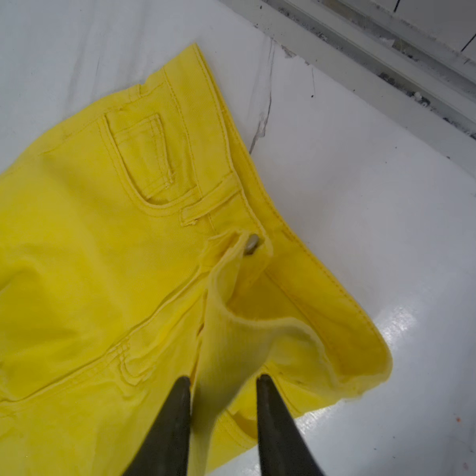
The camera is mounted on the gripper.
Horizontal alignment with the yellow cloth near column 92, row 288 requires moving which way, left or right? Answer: I'm going with left.
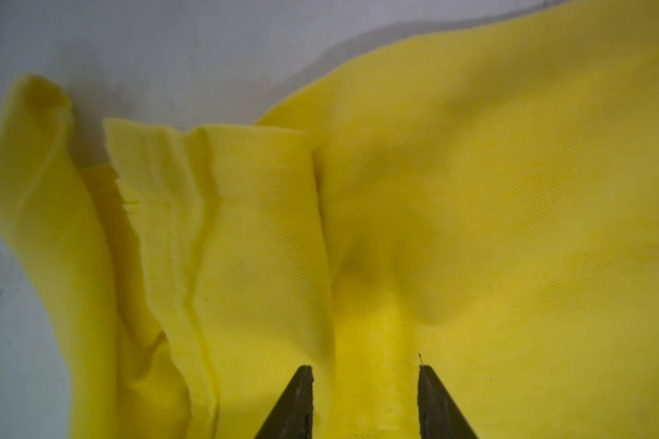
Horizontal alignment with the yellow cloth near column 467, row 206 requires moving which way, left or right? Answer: I'm going with right.
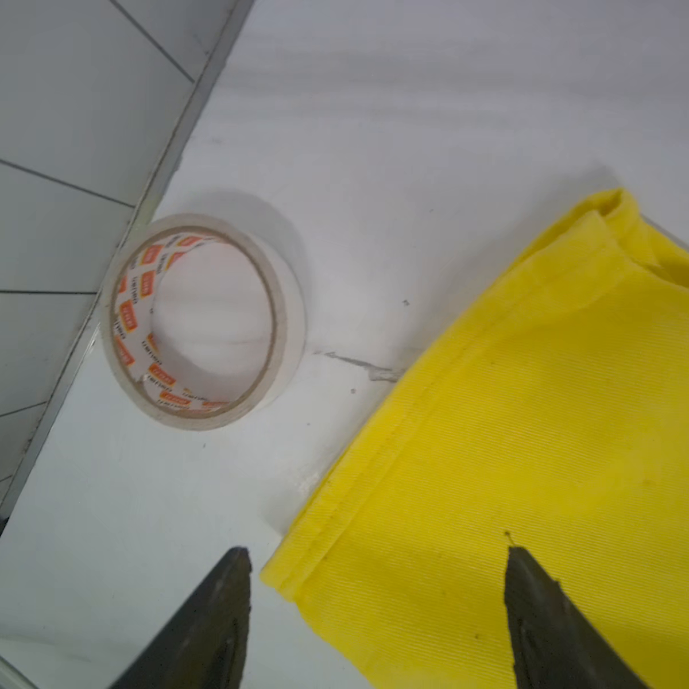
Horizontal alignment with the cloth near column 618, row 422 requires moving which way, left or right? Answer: I'm going with right.
